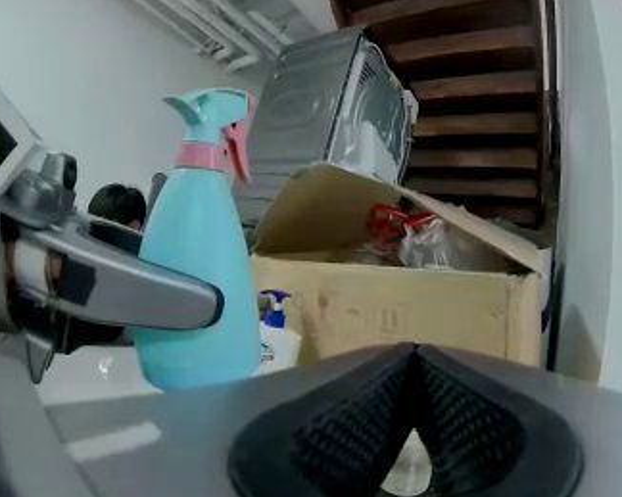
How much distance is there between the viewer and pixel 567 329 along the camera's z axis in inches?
30.50

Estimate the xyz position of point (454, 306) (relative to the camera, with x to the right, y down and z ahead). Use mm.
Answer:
(165, 74, 317)

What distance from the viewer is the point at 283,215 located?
621 millimetres

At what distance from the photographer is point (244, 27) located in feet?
6.35

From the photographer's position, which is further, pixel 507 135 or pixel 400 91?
pixel 507 135

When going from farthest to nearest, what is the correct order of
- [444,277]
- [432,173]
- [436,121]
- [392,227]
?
1. [432,173]
2. [436,121]
3. [392,227]
4. [444,277]

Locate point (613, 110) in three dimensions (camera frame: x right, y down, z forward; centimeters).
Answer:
(58.8, -27.3, 32.6)

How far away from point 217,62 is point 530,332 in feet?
9.96

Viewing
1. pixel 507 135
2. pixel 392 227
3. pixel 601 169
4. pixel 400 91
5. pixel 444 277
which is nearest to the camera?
pixel 444 277

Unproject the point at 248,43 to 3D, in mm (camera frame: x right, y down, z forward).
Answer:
(-620, -1627, 2133)

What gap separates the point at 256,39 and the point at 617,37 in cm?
248.3

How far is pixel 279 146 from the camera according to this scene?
1069 millimetres

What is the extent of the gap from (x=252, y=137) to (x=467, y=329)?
1136mm

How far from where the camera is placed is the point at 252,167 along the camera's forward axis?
1154 millimetres

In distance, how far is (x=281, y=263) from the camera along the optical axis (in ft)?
1.81

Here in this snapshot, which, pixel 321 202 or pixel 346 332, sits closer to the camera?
pixel 346 332

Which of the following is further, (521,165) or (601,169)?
(521,165)

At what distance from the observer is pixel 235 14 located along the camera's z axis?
182.0 centimetres

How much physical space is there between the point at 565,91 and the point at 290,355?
6.630 ft

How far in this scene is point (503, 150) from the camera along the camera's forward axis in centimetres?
162.2

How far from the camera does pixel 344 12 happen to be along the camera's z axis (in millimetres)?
1534

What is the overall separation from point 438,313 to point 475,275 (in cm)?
6.8

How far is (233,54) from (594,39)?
2.65 metres
